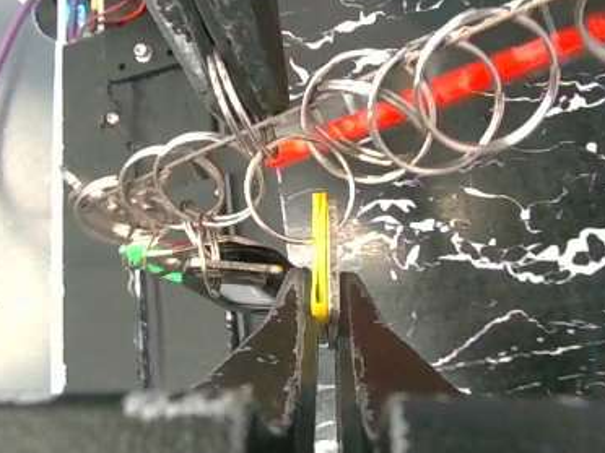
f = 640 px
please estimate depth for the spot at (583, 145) About 0.375 meters.
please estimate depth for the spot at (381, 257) About 0.393 meters.
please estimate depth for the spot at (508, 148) About 0.387 meters.
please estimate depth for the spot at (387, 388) About 0.081 meters.
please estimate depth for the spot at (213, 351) About 0.405 meters.
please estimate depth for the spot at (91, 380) About 0.423 meters.
